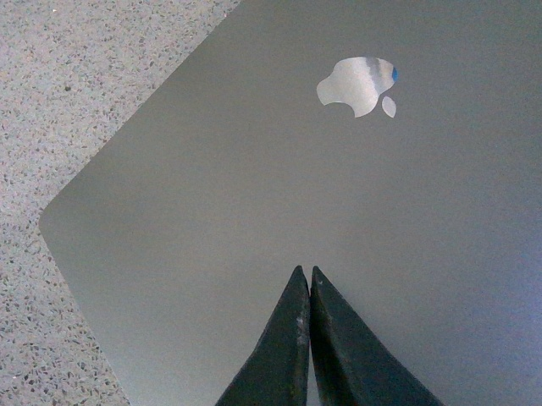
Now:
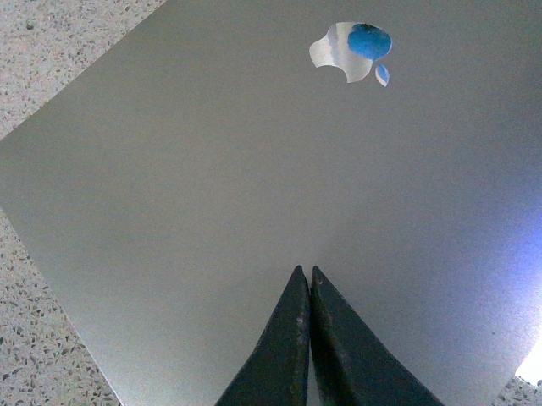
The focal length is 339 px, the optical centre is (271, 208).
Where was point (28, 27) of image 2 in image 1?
[66, 88]
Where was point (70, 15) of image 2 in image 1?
[102, 74]
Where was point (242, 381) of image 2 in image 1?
on the gripper
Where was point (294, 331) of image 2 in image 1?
on the gripper
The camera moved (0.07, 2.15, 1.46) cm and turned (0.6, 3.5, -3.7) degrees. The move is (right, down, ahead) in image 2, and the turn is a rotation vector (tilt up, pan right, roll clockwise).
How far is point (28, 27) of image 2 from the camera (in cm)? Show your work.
Same point in image 1: (66, 88)
Lens distortion: small
With the camera's turn undone = (66, 88) rotated by (-0.6, -3.5, 3.7) degrees = (46, 73)
Parallax in y = 73 - 27 = 46 px
Pixels from centre = 73 - 208 = -135 px
Depth = (focal length · move down - pixels from centre · move ahead) / parallax = (339 · 2.15 - (-135) · 1.46) / 46 = (728.85 - (-197.1)) / 46 = 925.95 / 46 = 20.1 cm
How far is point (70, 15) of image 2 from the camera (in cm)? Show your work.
Same point in image 1: (102, 74)
Lens distortion: small
With the camera's turn undone = (102, 74) rotated by (-0.6, -3.5, 3.7) degrees = (85, 62)
Parallax in y = 62 - 15 = 47 px
Pixels from centre = 62 - 208 = -146 px
Depth = (focal length · move down - pixels from centre · move ahead) / parallax = (339 · 2.15 - (-146) · 1.46) / 47 = (728.85 - (-213.16)) / 47 = 942.01 / 47 = 20.0 cm
